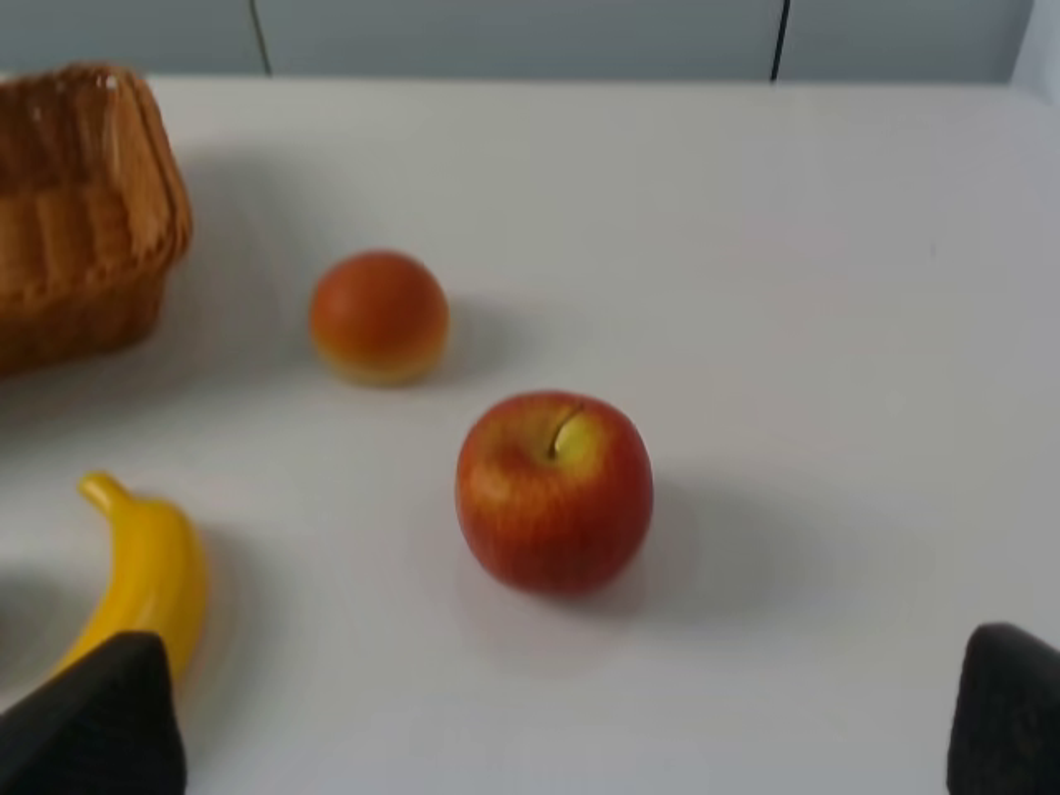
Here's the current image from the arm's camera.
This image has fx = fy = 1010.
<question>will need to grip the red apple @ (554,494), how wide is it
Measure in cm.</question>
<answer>7.4cm</answer>
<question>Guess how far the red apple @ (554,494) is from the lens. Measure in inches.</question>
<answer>14.4in</answer>
